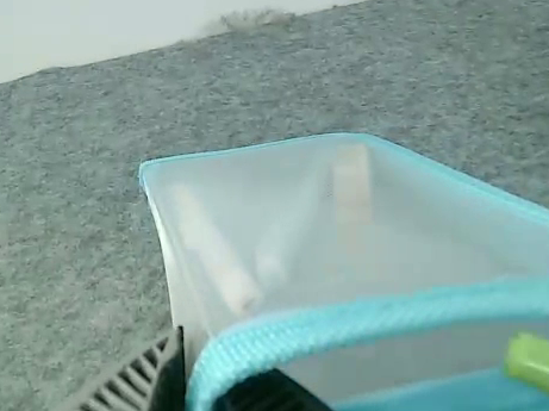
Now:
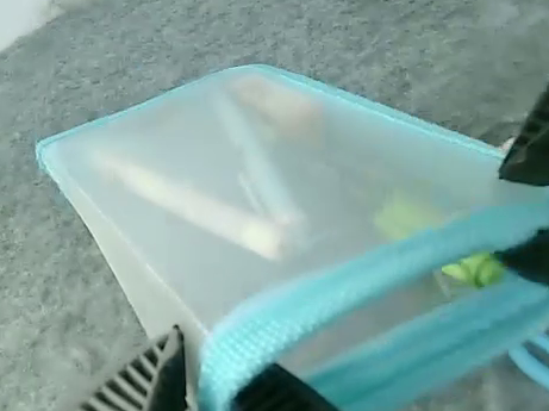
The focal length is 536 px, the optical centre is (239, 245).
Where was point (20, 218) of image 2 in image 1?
[141, 206]
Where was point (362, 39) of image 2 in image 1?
[526, 148]
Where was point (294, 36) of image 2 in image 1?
[455, 124]
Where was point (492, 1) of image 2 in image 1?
out of view
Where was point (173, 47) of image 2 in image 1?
[329, 95]
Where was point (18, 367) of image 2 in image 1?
[104, 348]
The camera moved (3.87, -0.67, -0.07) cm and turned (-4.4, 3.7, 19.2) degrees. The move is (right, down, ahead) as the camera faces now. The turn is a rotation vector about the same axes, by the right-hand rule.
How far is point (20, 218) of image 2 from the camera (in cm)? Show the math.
Match in image 1: (141, 206)
Lens distortion: small
Without the rotation = (141, 206) rotated by (4.4, -3.7, -19.2) degrees = (90, 205)
Shift in x = 90 - 20 = 70 px
Pixels from centre = 90 - 239 = -149 px
Depth = (focal length · move right - pixels from centre · move ahead) / shift = (536 · 3.87 - (-149) · (-0.07)) / 70 = (2074.32 - 10.43) / 70 = 2063.89 / 70 = 29.5 cm
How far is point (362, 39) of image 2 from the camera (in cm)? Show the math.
Match in image 1: (526, 148)
Lens distortion: small
Without the rotation = (526, 148) rotated by (4.4, -3.7, -19.2) degrees = (436, 26)
Shift in x = 436 - 362 = 74 px
Pixels from centre = 436 - 239 = 197 px
Depth = (focal length · move right - pixels from centre · move ahead) / shift = (536 · 3.87 - 197 · (-0.07)) / 74 = (2074.32 - (-13.79)) / 74 = 2088.11 / 74 = 28.2 cm
